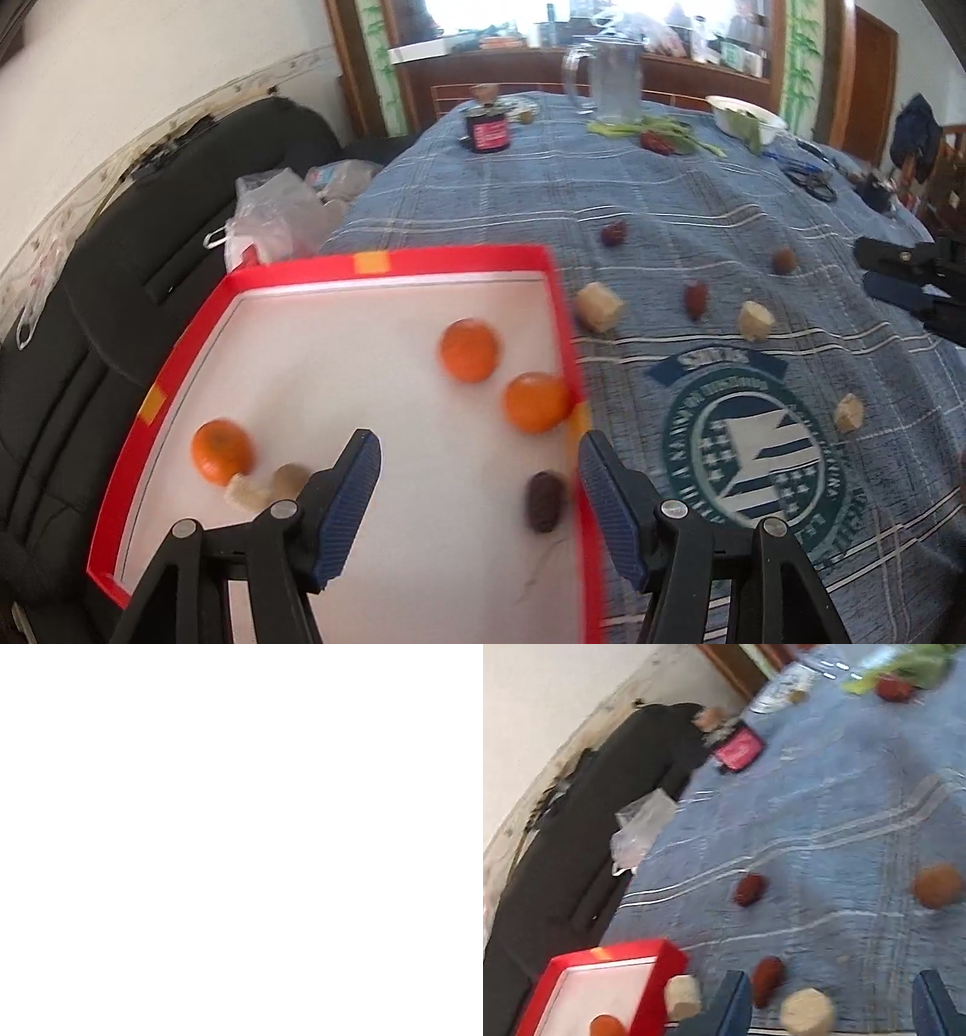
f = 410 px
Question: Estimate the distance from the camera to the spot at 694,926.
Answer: 354 millimetres

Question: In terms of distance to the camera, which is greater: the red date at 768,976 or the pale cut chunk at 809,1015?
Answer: the red date

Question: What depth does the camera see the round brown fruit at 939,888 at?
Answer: 178 millimetres

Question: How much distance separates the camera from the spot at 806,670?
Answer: 606 millimetres

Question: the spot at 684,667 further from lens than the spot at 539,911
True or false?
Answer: true

